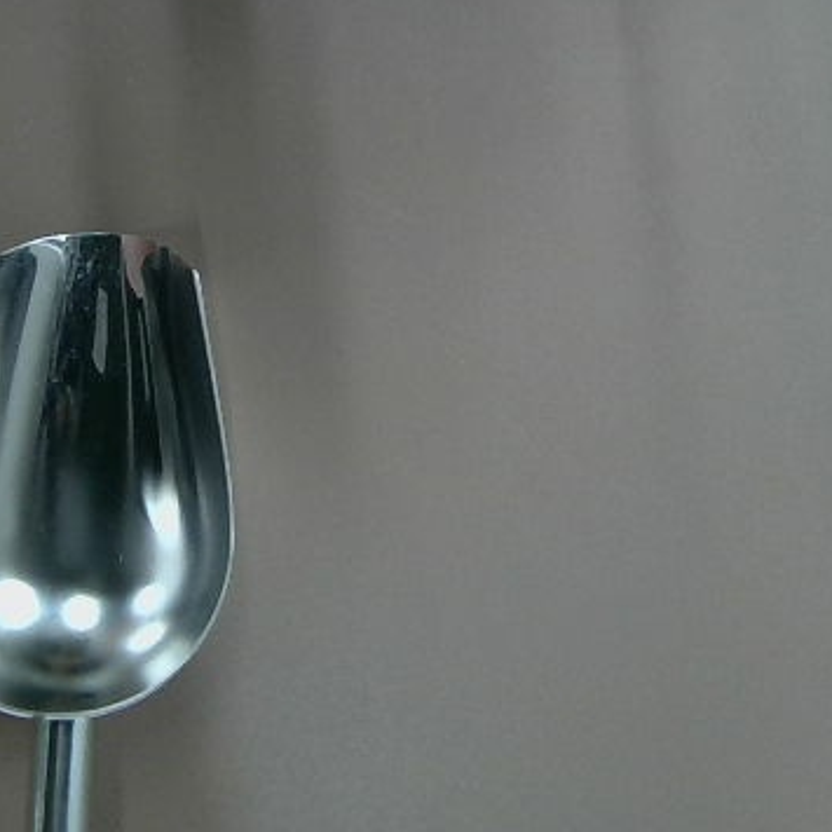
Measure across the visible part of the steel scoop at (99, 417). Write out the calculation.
Physical span ≈ 14.6 cm
Opposite edges: (25, 717), (144, 242)
Span in the image = √((144 - 25)² + (717 - 242)²) = 490 px
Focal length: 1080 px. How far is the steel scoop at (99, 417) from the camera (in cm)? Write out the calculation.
Distance = focal length · physical span / span in the image = 1080 · 14.6 / 490 = 32.2 cm
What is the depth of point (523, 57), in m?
0.370
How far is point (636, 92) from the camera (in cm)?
37.1
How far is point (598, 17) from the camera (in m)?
0.372
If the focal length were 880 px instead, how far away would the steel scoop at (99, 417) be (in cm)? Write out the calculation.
Distance = focal length · physical span / span in the image = 880 · 14.6 / 490 = 26.2 cm
